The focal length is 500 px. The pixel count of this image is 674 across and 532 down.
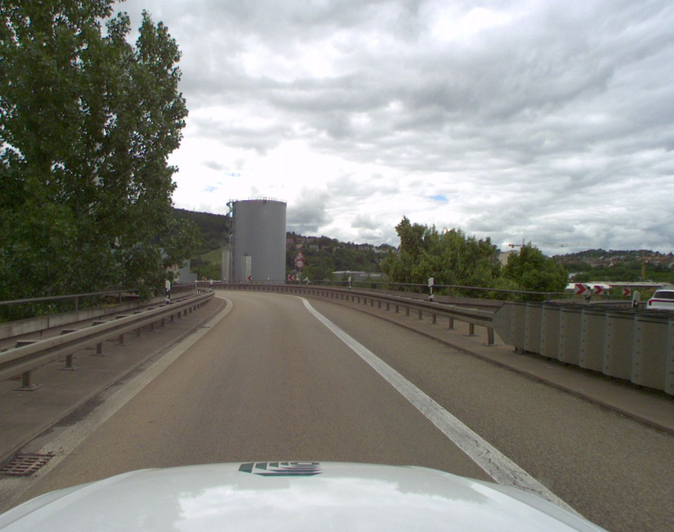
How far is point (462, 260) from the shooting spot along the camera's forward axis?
30375 millimetres

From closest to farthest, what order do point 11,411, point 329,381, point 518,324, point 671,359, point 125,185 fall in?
point 11,411 < point 671,359 < point 329,381 < point 518,324 < point 125,185

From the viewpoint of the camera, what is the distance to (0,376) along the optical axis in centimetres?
458

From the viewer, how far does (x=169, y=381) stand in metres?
6.90

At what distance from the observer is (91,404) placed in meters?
5.56

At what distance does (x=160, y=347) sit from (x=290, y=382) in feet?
13.5

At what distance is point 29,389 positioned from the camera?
18.9ft

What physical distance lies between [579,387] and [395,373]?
2.41 meters

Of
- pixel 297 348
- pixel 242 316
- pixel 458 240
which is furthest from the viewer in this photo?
pixel 458 240

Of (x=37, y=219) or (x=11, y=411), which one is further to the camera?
(x=37, y=219)

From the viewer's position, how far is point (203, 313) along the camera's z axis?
19.1m

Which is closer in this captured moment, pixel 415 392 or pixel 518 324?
pixel 415 392

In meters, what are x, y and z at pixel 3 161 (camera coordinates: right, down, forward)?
(-8.59, -2.66, 11.72)

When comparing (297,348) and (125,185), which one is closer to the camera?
(297,348)

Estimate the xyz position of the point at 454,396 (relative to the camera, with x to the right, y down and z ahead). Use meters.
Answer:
(1.41, 1.62, 6.44)

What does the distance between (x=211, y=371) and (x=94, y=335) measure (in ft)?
6.35

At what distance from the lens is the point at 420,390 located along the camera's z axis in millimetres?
6709

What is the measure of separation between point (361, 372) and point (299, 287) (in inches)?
1266

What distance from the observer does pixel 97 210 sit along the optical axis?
15959 mm

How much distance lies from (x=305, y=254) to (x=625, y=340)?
34.9 metres

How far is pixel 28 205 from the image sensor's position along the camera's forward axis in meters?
9.83

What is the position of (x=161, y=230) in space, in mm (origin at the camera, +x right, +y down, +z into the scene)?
(-5905, -1187, 15821)

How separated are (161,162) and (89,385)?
9699 millimetres
